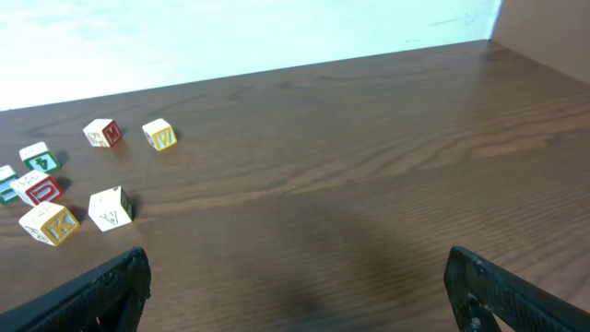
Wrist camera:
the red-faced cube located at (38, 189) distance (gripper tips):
0.38 m
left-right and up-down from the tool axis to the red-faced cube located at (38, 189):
left 0.29 m / down 0.09 m
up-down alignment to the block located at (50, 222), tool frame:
down 0.10 m
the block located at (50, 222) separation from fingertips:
0.31 m
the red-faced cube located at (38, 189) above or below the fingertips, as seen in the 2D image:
above
